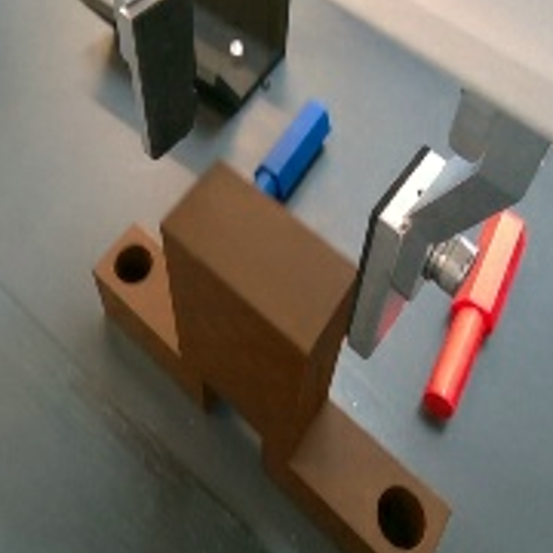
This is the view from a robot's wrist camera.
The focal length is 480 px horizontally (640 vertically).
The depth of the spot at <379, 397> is 24.6 centimetres.
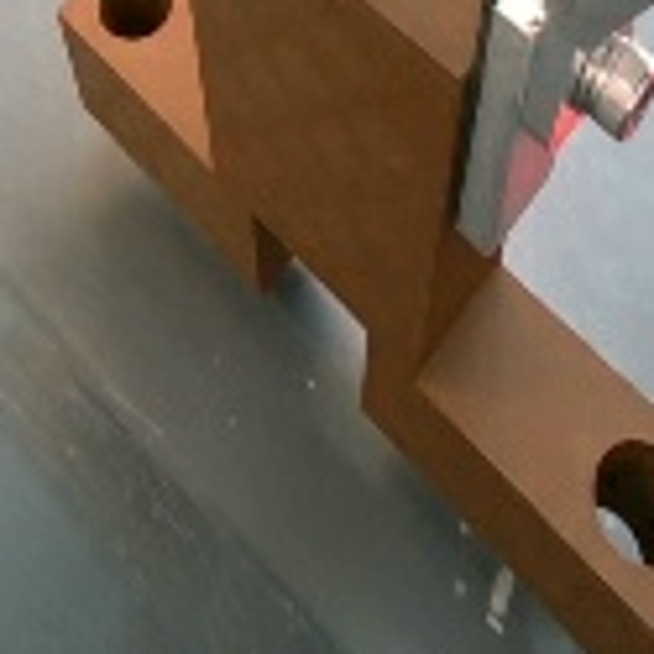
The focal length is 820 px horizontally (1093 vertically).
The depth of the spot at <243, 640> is 17.7 centimetres.
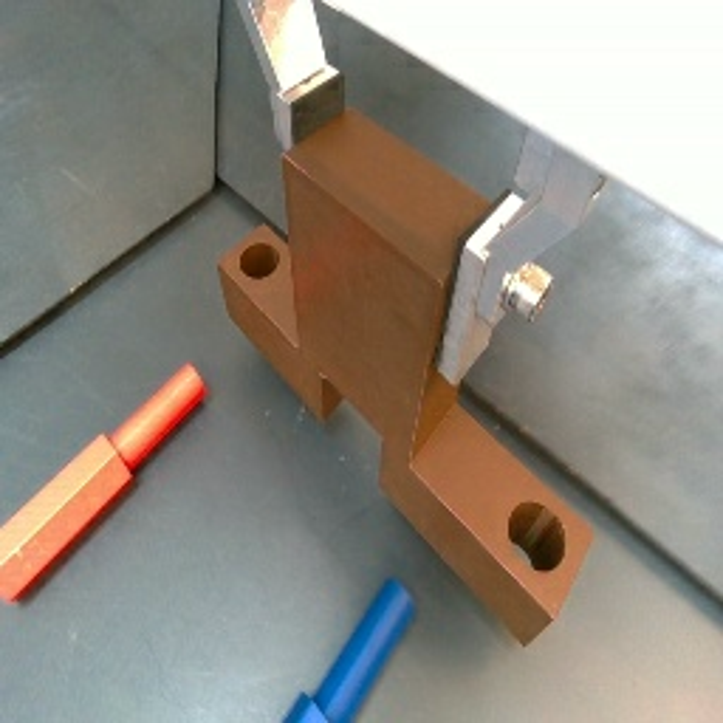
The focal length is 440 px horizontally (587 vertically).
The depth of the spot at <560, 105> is 6.8 centimetres.
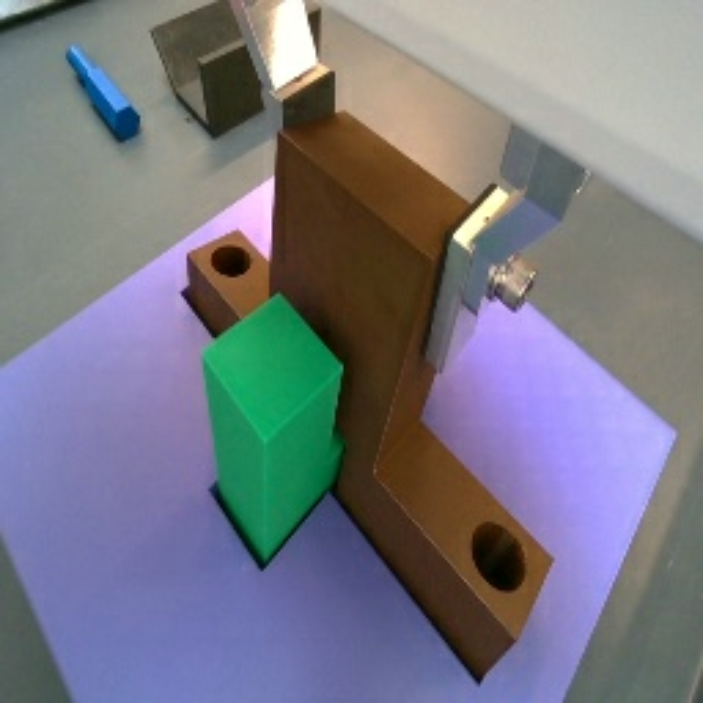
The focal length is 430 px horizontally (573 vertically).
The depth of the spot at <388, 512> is 16.4 centimetres.
